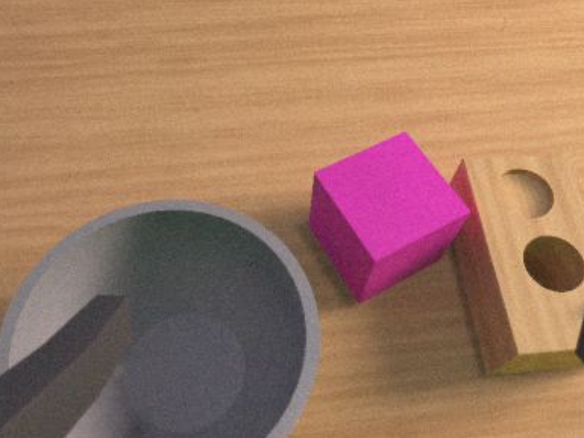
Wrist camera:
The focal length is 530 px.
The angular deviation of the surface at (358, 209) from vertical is 90 degrees.
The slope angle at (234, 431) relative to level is 50 degrees.
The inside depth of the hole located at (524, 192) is 0.4 cm.
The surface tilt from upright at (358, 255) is 0 degrees.
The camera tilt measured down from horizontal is 60 degrees.
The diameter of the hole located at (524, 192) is 2.5 cm.
